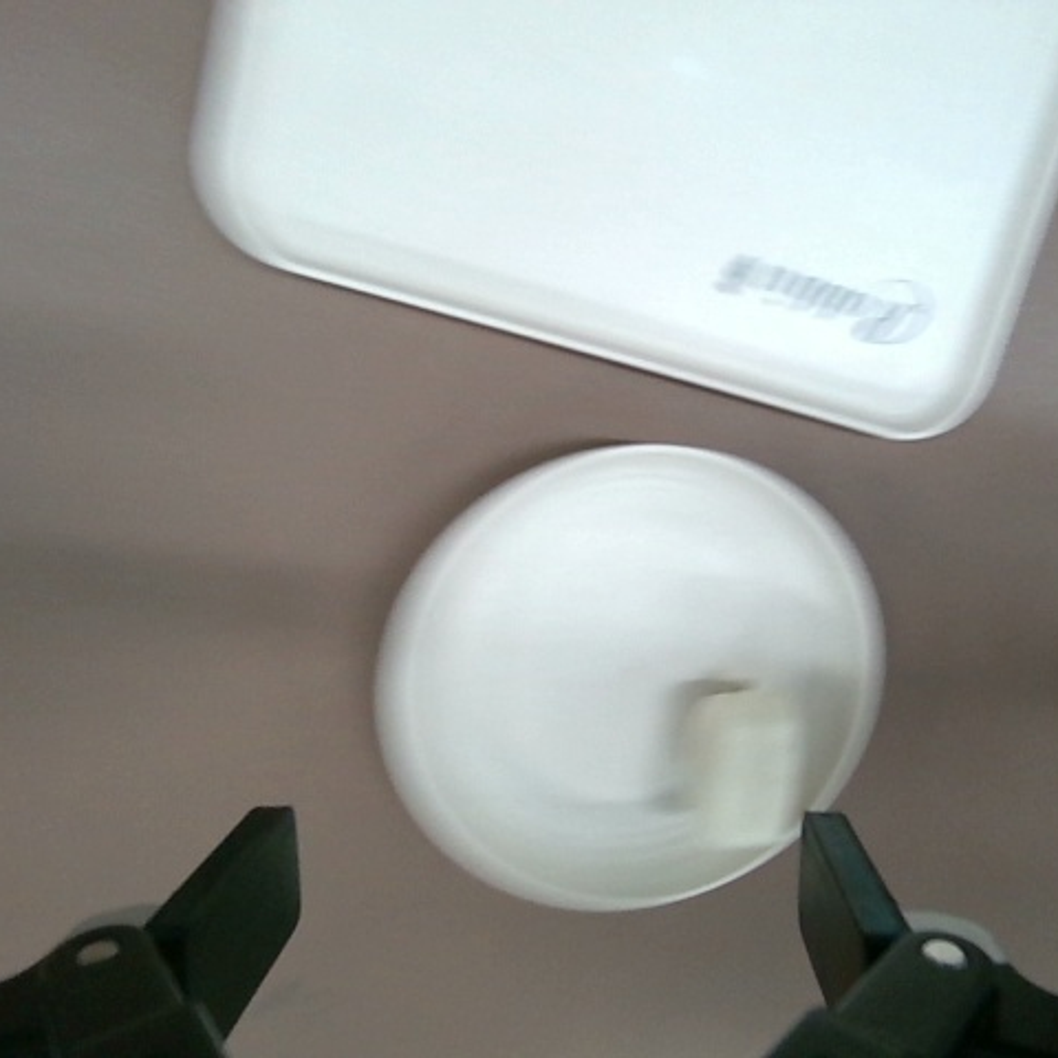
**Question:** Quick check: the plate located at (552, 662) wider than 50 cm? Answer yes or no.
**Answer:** No.

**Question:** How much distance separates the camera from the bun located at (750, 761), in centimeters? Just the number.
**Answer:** 35.4

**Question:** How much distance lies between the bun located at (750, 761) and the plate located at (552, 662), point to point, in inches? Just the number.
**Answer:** 3.6

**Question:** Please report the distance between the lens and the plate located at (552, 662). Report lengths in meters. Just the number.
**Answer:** 0.355

